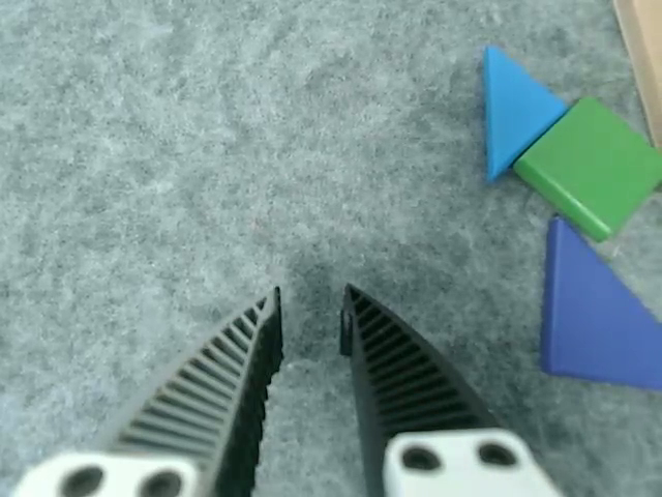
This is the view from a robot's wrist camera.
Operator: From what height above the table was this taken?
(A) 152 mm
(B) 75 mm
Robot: (A) 152 mm
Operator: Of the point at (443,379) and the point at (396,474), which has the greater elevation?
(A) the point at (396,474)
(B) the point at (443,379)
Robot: (A) the point at (396,474)
